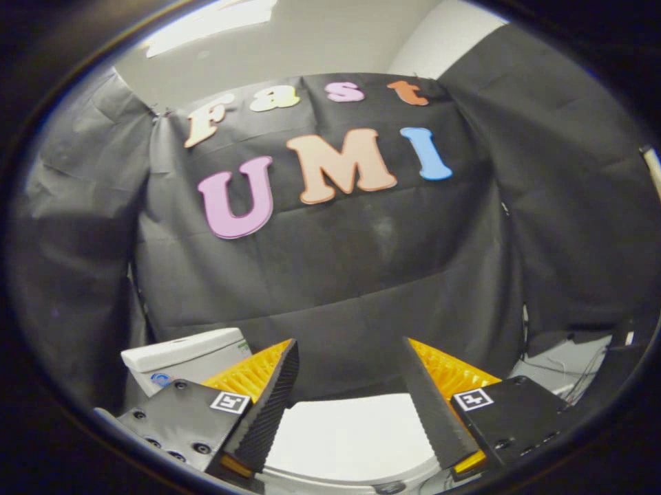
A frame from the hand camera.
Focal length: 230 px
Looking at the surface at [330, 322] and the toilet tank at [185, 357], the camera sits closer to the toilet tank at [185, 357].
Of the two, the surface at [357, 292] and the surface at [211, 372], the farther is the surface at [357, 292].
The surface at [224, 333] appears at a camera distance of 50.6 cm.
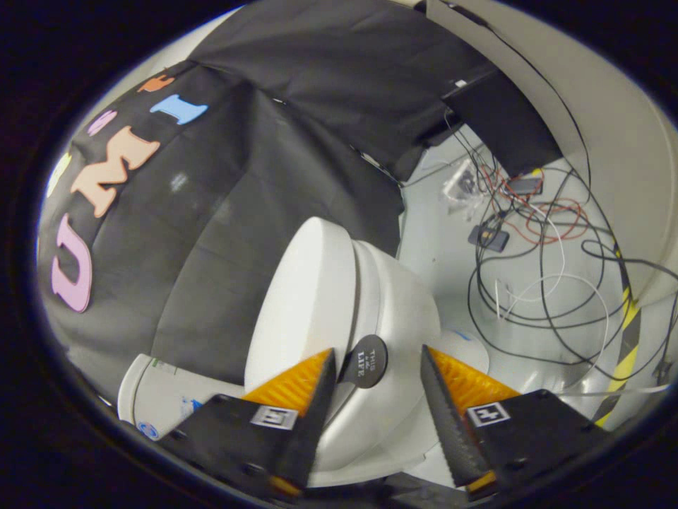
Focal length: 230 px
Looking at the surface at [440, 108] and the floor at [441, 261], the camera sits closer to the floor at [441, 261].
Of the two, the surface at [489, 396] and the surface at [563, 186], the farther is the surface at [563, 186].
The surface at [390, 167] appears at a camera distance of 105.1 cm.
